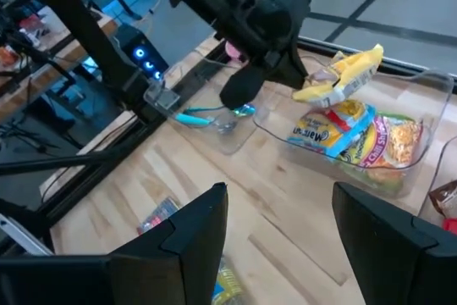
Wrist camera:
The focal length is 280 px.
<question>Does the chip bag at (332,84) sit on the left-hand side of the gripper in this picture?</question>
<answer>no</answer>
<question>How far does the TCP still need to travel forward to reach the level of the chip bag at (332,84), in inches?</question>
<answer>The chip bag at (332,84) is 10.3in ahead.</answer>
